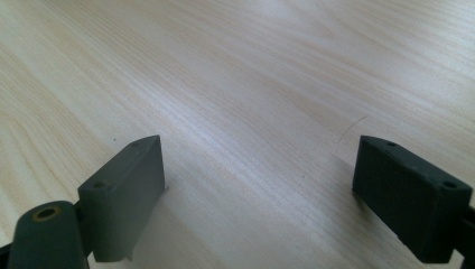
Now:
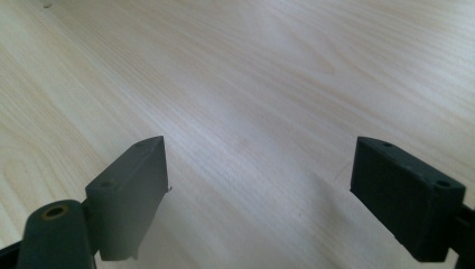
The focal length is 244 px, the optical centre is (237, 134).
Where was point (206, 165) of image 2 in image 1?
[200, 130]
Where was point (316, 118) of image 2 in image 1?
[316, 80]
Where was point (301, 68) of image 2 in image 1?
[298, 33]
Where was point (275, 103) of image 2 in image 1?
[272, 67]
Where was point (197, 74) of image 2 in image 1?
[189, 41]
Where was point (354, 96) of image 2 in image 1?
[355, 59]
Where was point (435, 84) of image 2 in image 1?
[438, 45]
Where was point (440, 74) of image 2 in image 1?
[444, 35]
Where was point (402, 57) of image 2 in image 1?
[403, 20]
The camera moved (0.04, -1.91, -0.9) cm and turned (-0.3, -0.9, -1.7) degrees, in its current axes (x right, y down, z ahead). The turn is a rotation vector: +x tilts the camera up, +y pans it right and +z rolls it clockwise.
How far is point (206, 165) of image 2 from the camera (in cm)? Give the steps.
Match in image 1: (200, 130)
Lens distortion: small
With the camera's turn undone = (200, 130) rotated by (0.3, 0.9, 1.7) degrees = (204, 128)
Parallax in y = 128 − 165 = -37 px
Pixels from centre = 128 − 134 = -6 px
Depth = (focal length × move down − pixels from centre × move ahead) ÷ parallax = (244 × (-1.91) − (-6) × (-0.9)) ÷ (-37) = (-466.04 − 5.4) ÷ (-37) = -471.44 ÷ (-37) = 12.7 cm
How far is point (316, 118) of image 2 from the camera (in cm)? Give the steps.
Match in image 1: (316, 80)
Lens distortion: small
With the camera's turn undone = (316, 80) rotated by (0.3, 0.9, 1.7) degrees = (322, 81)
Parallax in y = 81 − 118 = -37 px
Pixels from centre = 81 − 134 = -53 px
Depth = (focal length × move down − pixels from centre × move ahead) ÷ parallax = (244 × (-1.91) − (-53) × (-0.9)) ÷ (-37) = (-466.04 − 47.7) ÷ (-37) = -513.74 ÷ (-37) = 13.9 cm
